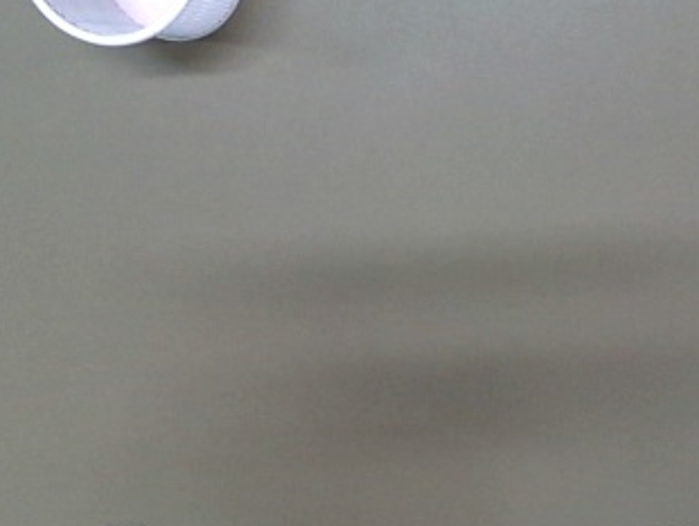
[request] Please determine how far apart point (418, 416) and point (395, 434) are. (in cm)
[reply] It's about 2.0 centimetres.
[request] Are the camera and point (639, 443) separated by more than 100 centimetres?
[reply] Nope.
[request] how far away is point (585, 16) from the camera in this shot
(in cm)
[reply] It's 49.6 centimetres away.
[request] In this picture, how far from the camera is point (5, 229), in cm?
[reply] About 58.0 centimetres.
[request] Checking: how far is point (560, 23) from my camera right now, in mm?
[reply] Roughly 499 millimetres.
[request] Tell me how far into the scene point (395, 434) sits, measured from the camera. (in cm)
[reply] The camera is 57.6 centimetres from point (395, 434).
